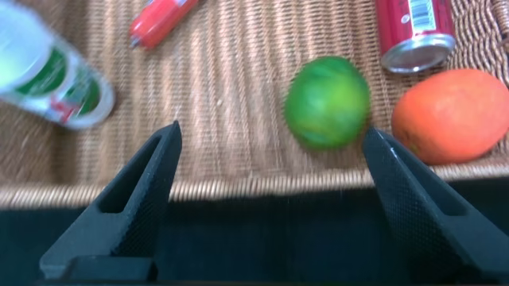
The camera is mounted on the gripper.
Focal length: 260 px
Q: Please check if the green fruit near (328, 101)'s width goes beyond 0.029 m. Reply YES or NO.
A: YES
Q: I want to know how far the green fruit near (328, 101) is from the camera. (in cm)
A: 19.2
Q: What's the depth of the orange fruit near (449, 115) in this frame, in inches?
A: 7.1
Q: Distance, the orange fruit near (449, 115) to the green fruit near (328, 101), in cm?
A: 8.4
